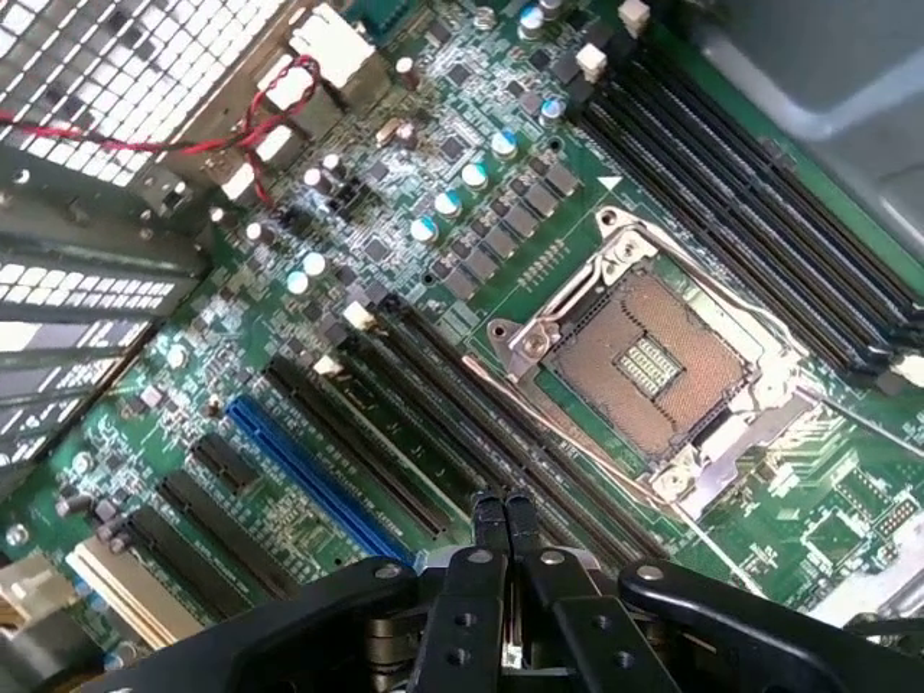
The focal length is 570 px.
1. gripper aperture needed for the bare CPU socket?
About 0.058 m.
2. Give me the range from the camera to the bare CPU socket.
About 0.203 m.
